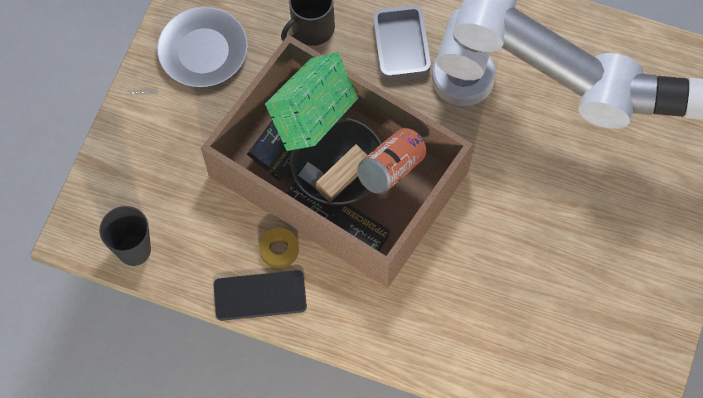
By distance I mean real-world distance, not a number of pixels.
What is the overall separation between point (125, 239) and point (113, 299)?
67.0cm

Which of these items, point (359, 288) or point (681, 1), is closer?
point (359, 288)

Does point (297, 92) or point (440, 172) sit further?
point (440, 172)

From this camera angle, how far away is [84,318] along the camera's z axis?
3.05m

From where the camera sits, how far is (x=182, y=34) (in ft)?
8.45

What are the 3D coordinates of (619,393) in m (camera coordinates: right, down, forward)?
(0.445, 0.322, 2.314)

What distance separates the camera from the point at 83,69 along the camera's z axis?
3.28 m

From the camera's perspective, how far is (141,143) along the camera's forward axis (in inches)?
98.40

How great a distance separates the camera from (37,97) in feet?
10.68

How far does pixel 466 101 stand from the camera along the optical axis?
2.49 metres

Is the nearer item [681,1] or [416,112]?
[416,112]

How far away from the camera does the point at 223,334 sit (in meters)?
3.03

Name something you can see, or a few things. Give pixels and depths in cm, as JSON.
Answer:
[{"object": "block", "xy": [311, 174], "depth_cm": 237.1}]

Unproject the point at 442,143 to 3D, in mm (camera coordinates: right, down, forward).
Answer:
(156, -95, 2404)

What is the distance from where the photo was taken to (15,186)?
3.17m

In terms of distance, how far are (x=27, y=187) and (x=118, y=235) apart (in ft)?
2.77

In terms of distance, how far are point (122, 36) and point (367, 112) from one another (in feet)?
3.38

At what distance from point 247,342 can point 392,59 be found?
798mm
